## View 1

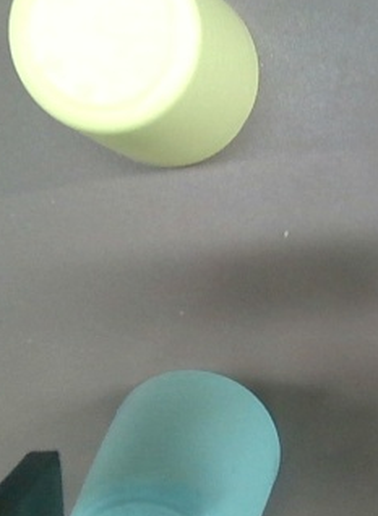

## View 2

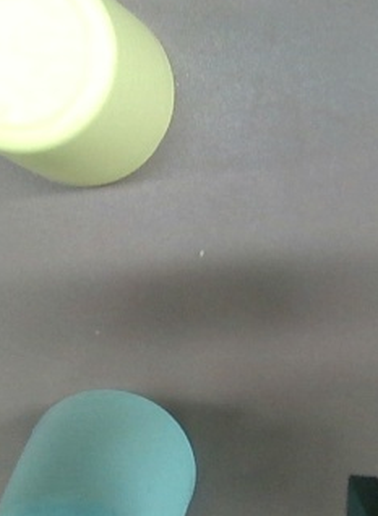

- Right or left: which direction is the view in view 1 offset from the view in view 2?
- Left.
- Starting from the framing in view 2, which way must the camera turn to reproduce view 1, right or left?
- Left.
